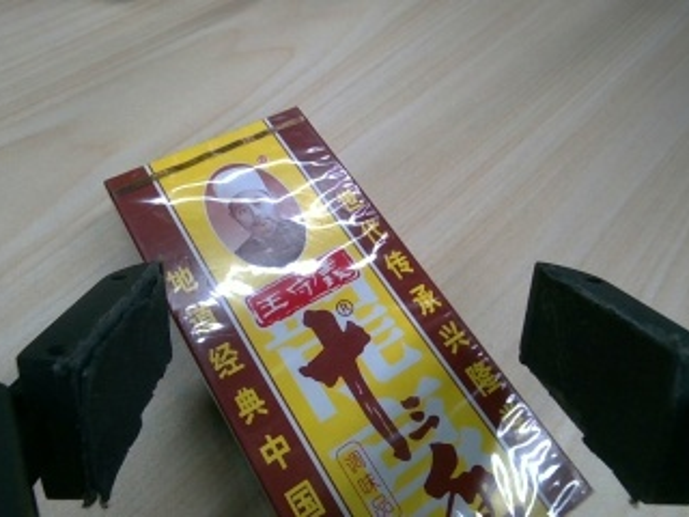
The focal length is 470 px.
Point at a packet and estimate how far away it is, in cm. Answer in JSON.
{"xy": [384, 423], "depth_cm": 9.9}
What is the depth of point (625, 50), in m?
0.204
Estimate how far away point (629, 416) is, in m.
0.071
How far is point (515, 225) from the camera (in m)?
0.156
